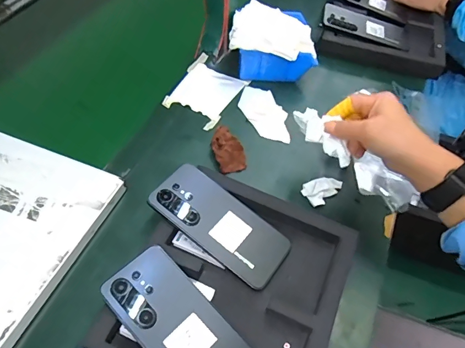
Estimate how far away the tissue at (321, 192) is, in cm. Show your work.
Opposite edges: (313, 207), (341, 181)
Physical span parallel to the image plane ≈ 5.2 cm
Span in the image = √((341 − 313)² + (207 − 181)²) = 38 px
Focal length ≈ 390 px
Distance = focal length × physical span / span in the image = 390 × 5.2 / 38 = 53.4 cm
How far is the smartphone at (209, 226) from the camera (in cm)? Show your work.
Opposite edges: (163, 181), (276, 270)
Physical span parallel to the image plane ≈ 16.9 cm
Span in the image = √((276 − 163)² + (270 − 181)²) = 144 px
Distance = focal length × physical span / span in the image = 390 × 16.9 / 144 = 45.8 cm
